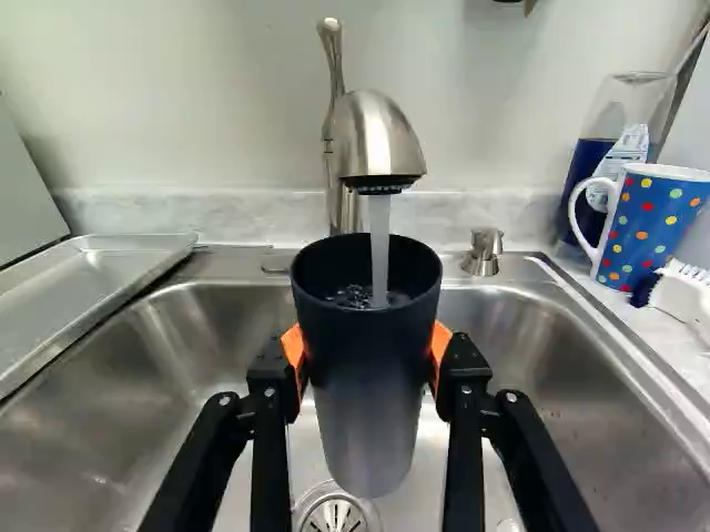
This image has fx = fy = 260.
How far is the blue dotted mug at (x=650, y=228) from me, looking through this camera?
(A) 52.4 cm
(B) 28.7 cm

(B)

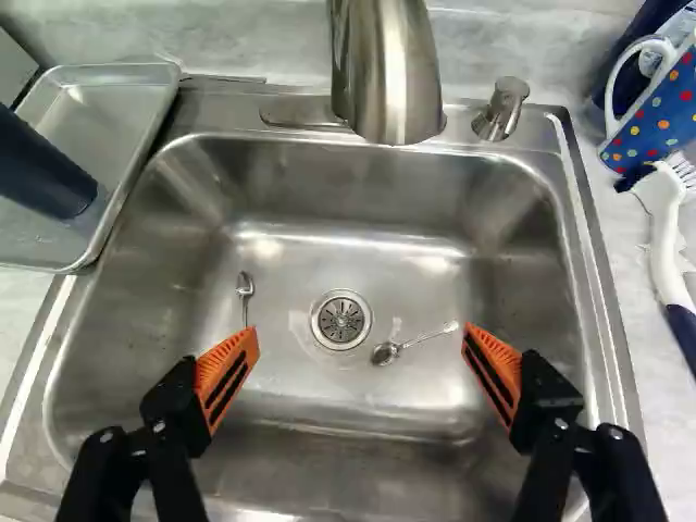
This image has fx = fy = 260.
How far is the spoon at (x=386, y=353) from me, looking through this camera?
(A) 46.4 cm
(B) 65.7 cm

(A)

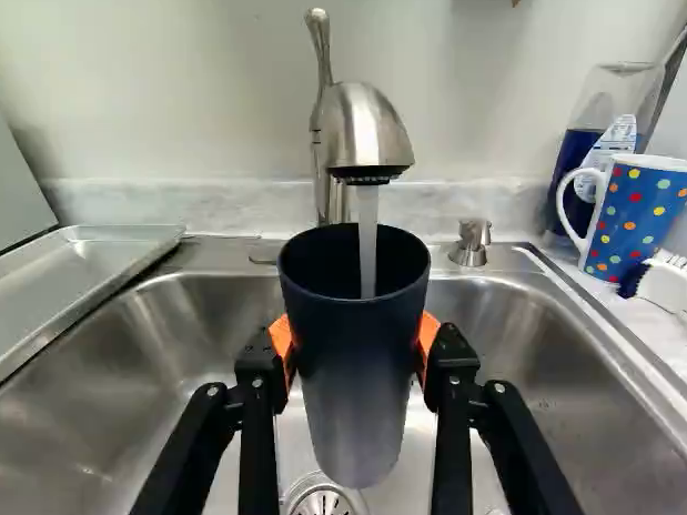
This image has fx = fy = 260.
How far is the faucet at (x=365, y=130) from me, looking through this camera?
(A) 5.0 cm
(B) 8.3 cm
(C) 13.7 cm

(C)

